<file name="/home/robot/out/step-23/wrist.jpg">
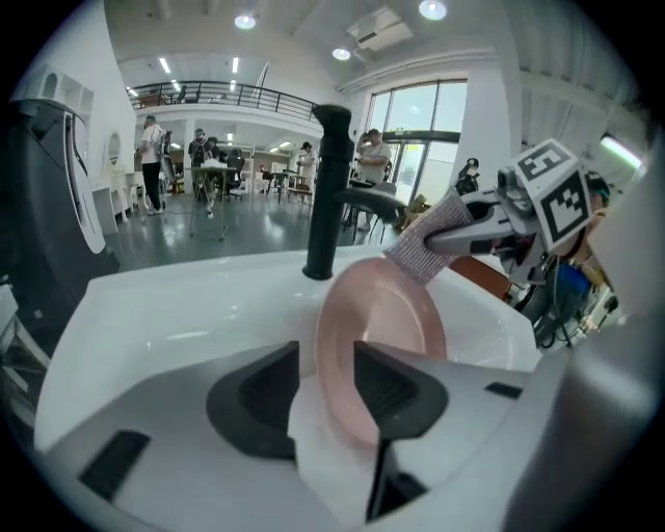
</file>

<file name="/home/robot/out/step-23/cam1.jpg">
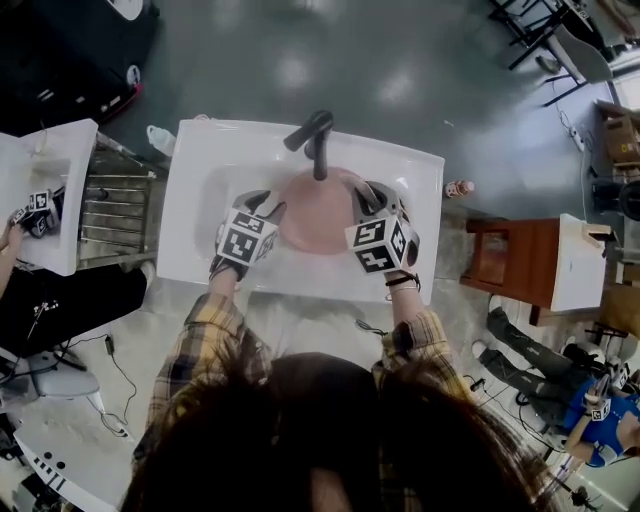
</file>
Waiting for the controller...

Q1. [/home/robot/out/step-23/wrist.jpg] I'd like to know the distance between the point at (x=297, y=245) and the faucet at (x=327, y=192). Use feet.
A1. 5 feet.

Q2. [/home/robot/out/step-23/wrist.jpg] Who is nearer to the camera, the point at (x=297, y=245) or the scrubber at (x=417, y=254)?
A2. The scrubber at (x=417, y=254).

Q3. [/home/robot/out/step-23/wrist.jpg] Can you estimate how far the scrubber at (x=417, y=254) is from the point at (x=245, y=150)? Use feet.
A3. 20 feet.

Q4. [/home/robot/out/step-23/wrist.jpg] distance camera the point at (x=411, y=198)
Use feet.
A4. 13 feet.

